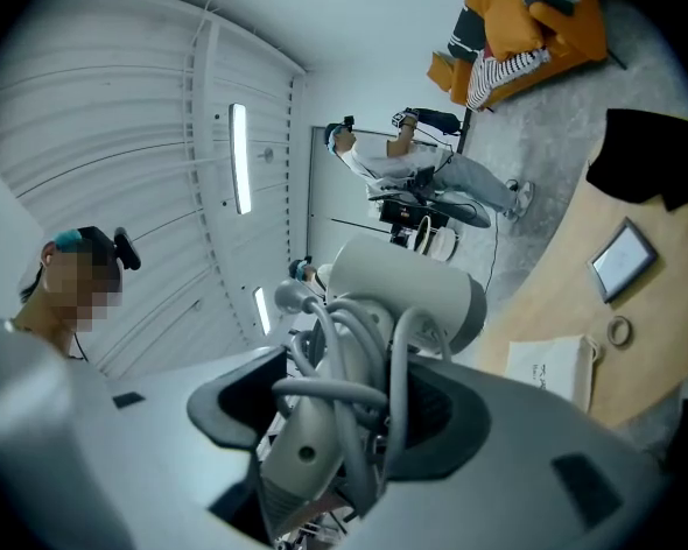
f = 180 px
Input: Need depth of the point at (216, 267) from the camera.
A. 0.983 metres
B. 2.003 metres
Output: B
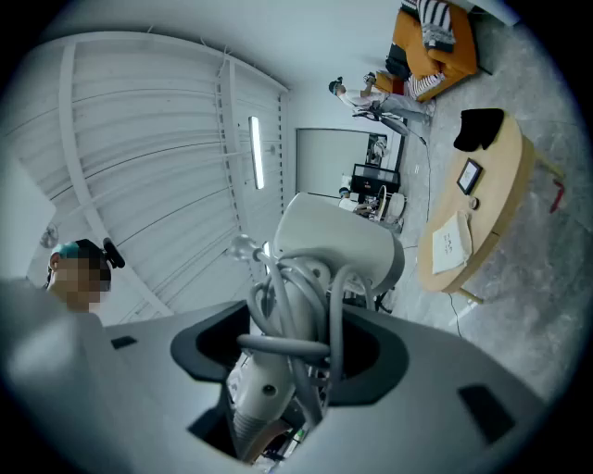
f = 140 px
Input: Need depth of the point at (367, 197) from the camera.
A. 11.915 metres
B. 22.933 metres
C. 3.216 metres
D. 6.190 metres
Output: C
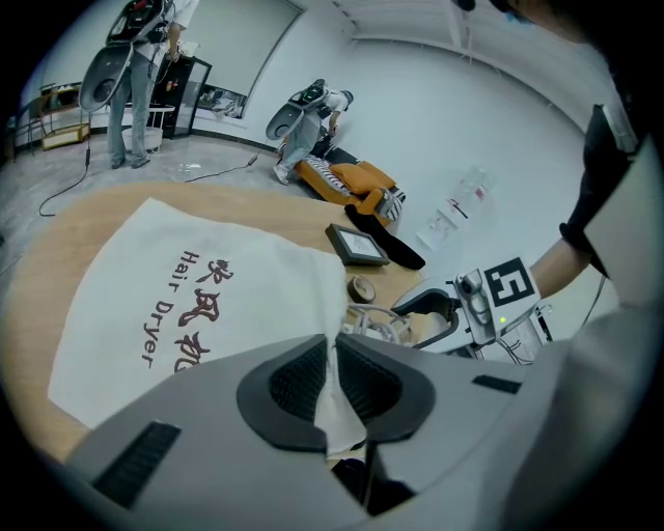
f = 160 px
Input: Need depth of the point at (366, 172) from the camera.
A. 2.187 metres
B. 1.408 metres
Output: B
